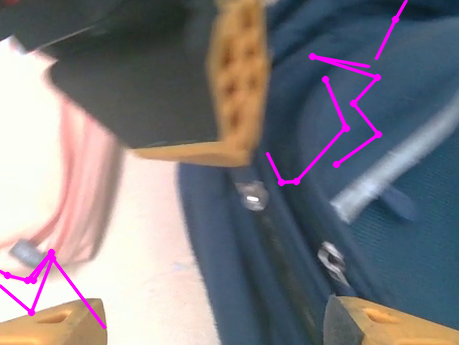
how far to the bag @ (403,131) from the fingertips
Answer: 161 mm
